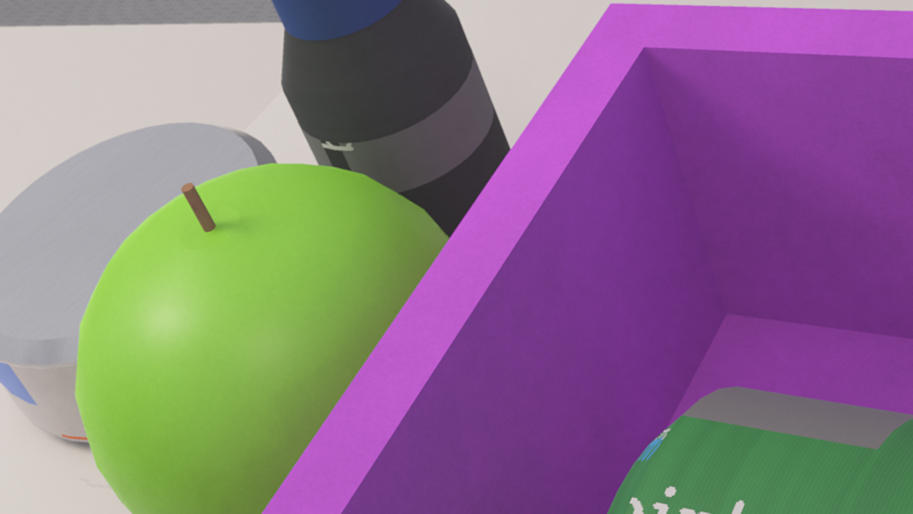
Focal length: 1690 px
Along the viewing direction, how far away is point (659, 275)? Tell me briefly.

In this image, the depth of point (659, 275) is roughly 33.5 cm.

Is the separation between point (212, 173) and the camera under 21 cm?

Nope

distance camera point (844, 248)
Tell me briefly.

Point (844, 248) lies at roughly 33.2 cm from the camera.

Distance between point (212, 173) and point (352, 34) please
Tell me briefly.

The Euclidean distance from point (212, 173) to point (352, 34) measures 7.1 cm.

does point (352, 34) sit further than 63 cm away from the lens

Nope

the depth at point (187, 55)? Tell me briefly.

Point (187, 55) appears at a camera distance of 53.6 cm.

Find the depth of point (209, 215). Tell me briefly.

The range from the camera to point (209, 215) is 31.5 cm.

Give the depth of point (409, 56) relative to the camera. Tell me briefly.

In this image, the depth of point (409, 56) is roughly 36.0 cm.

